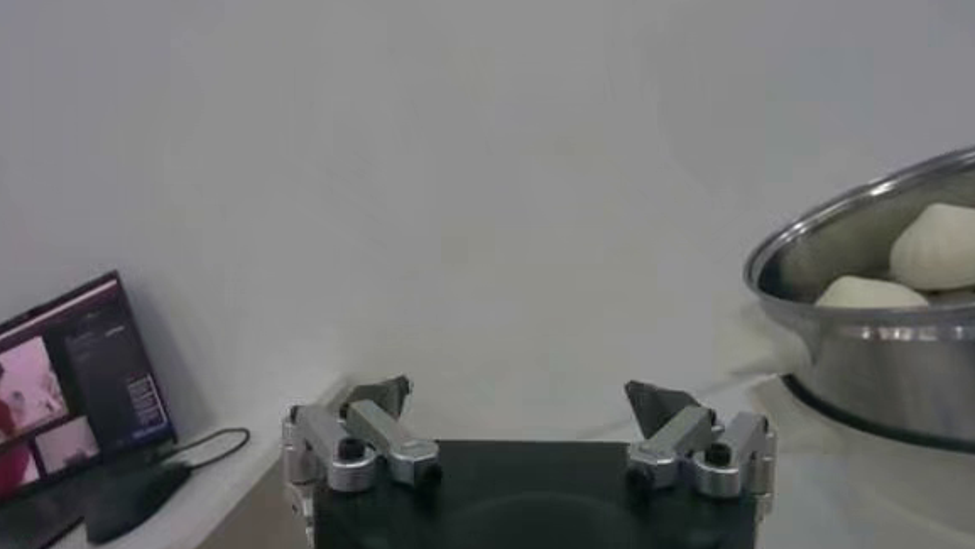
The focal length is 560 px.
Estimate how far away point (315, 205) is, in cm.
73.5
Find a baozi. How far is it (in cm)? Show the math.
Location: (958, 249)
Opposite edges: (958, 206), (958, 288)
Apparent size = 288 − 206 = 82 px
Actual size ≈ 5.8 cm
Depth = focal length × actual size ÷ apparent size = 560 × 5.8 ÷ 82 = 39.6 cm
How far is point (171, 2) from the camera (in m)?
0.721
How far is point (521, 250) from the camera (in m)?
0.704
